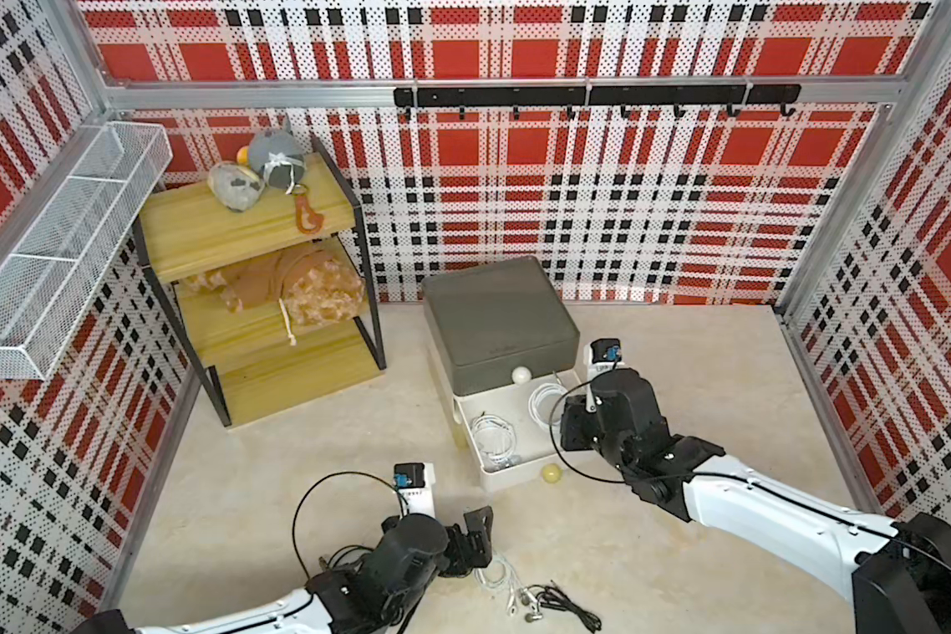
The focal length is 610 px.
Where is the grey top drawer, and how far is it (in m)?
(495, 322), 0.923 m
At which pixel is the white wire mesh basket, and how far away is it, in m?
(19, 329), 0.695 m
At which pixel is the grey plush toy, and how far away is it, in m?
(277, 155), 0.876 m
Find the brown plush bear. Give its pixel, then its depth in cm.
(317, 283), 90.1 cm
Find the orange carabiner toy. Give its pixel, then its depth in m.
(308, 221), 0.871 m
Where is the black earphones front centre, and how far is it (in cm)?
(549, 597), 86.8 cm
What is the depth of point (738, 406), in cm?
109.8
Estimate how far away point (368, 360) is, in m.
1.152
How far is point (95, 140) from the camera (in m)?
0.862
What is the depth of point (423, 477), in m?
0.758
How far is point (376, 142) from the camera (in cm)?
100.2
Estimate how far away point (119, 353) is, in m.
0.981
